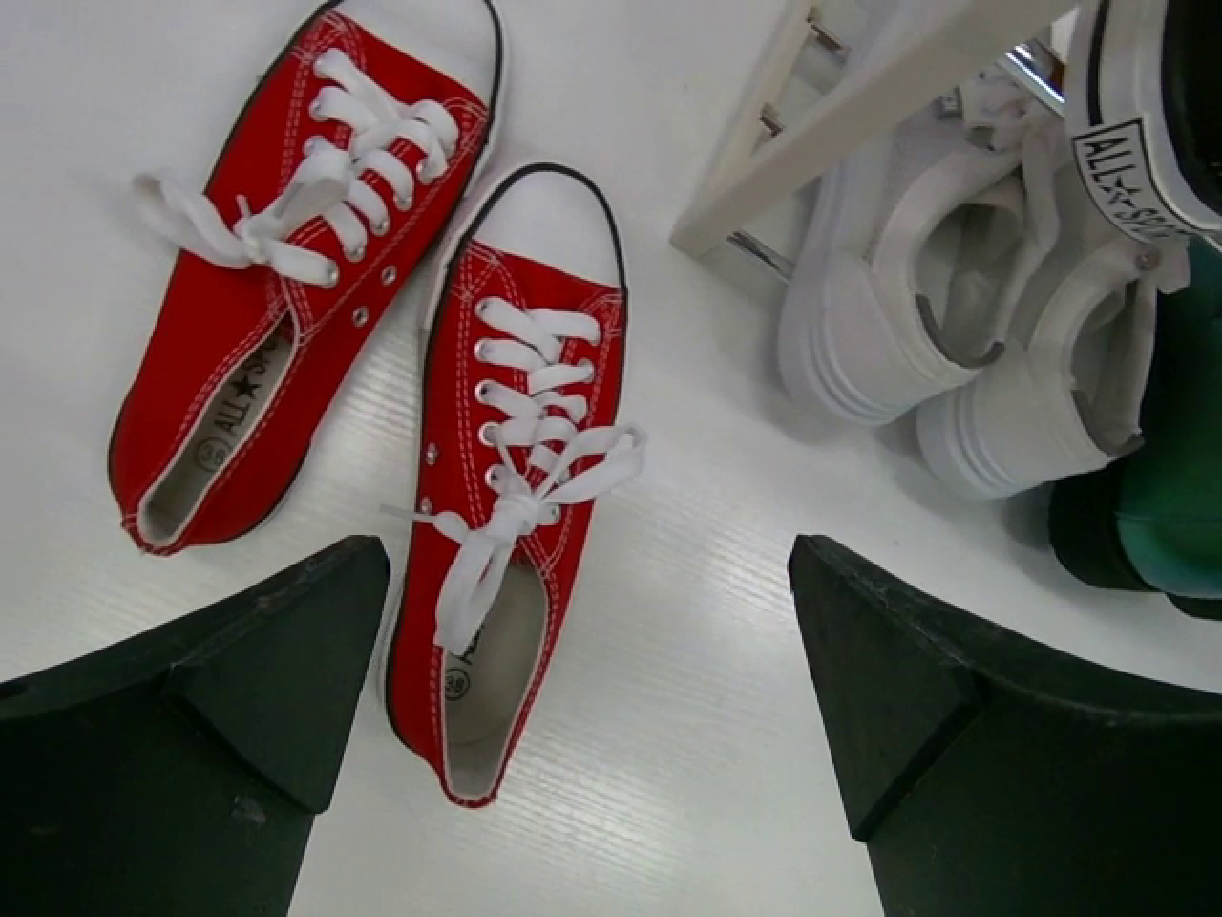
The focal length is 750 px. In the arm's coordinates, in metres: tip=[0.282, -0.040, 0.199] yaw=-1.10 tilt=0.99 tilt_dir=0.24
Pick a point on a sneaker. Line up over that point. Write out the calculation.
Sneaker: pixel (1142, 81)
Going straight down, the gripper lands at: (501, 539)
Gap right in the image ≈ 0.117 m
Gap up in the image ≈ 0.102 m
Image right, in the arm's axes = (cos(yaw), sin(yaw)) = (cos(-1.10), sin(-1.10)) = (0.454, -0.891)
Image up, in the arm's axes = (-sin(yaw), cos(yaw)) = (0.891, 0.454)
Move = gap right × image right + gap up × image up = 0.117 × (0.454, -0.891) + 0.102 × (0.891, 0.454) = (0.144, -0.058) m
New position = tip + move = (0.282, -0.040) + (0.144, -0.058) = (0.426, -0.098) m
Distance to move = √(0.144² + (-0.058)²) = 0.155 m
Lined up before the move (within 0.02 m)? 0.155 ≥ 0.02, so no
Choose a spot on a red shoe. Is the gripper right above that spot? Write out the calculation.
Red shoe: pixel (218, 449)
Going straight down, the gripper lands at: (501, 539)
Gap right in the image ≈ -0.091 m
Gap up in the image ≈ 0.032 m
Image right, in the arm's axes = (cos(yaw), sin(yaw)) = (cos(-1.10), sin(-1.10)) = (0.454, -0.891)
Image up, in the arm's axes = (-sin(yaw), cos(yaw)) = (0.891, 0.454)
Move = gap right × image right + gap up × image up = -0.091 × (0.454, -0.891) + 0.032 × (0.891, 0.454) = (-0.013, 0.096) m
New position = tip + move = (0.282, -0.040) + (-0.013, 0.096) = (0.269, 0.056) m
Distance to move = √((-0.013)² + 0.096²) = 0.097 m
Lined up (within 0.02 m)? 0.097 ≥ 0.02, so no
